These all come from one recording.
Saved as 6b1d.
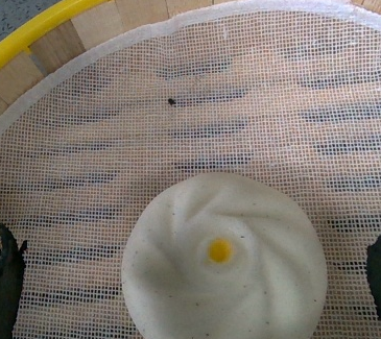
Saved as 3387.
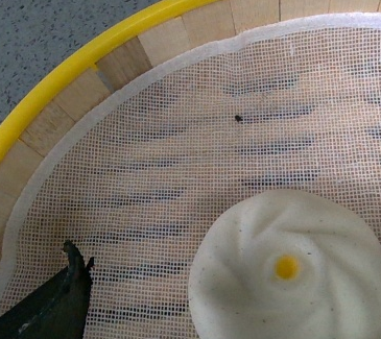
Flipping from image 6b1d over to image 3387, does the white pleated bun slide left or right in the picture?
right
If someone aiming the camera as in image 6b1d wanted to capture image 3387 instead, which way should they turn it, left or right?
left
